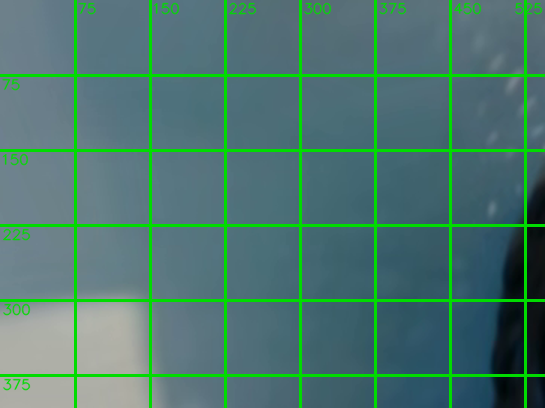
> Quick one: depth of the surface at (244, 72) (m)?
0.106m.
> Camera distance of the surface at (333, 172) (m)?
0.119m.
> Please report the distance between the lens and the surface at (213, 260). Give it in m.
0.118m.
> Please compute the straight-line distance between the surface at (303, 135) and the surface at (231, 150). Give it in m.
0.011m.
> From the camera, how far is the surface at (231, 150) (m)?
0.111m.
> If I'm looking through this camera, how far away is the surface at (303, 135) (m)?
0.114m.
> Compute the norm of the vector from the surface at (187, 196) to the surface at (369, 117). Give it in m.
0.030m.
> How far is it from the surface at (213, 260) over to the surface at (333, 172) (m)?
0.023m.
